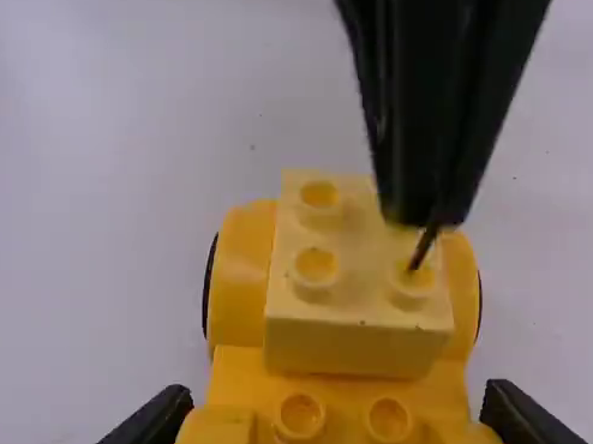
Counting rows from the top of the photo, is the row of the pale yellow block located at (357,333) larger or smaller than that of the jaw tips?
Smaller.
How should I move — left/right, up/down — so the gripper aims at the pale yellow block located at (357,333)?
Right: 0.2 centimeters and up: 2.4 centimeters.
